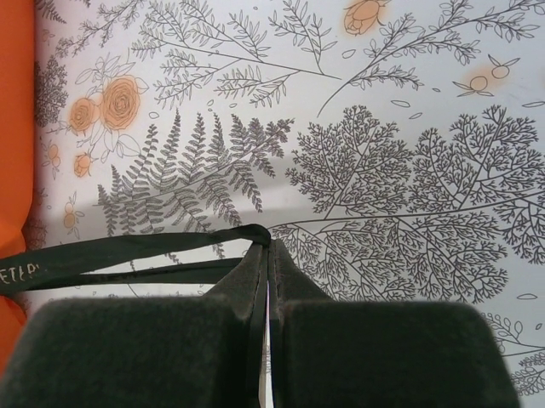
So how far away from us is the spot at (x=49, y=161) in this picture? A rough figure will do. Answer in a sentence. The estimated depth of the spot at (x=49, y=161) from the camera is 27 centimetres.
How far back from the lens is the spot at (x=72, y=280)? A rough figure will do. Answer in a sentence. The spot at (x=72, y=280) is at a depth of 22 centimetres.
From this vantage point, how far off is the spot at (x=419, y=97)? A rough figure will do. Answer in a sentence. From the lens, the spot at (x=419, y=97) is about 16 centimetres away.
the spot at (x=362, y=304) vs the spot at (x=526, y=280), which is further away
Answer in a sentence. Out of the spot at (x=362, y=304) and the spot at (x=526, y=280), the one further from the camera is the spot at (x=526, y=280).
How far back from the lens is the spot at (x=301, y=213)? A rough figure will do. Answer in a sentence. From the lens, the spot at (x=301, y=213) is about 18 centimetres away.
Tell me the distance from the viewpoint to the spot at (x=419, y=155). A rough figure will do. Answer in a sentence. The camera sees the spot at (x=419, y=155) at a depth of 16 centimetres.
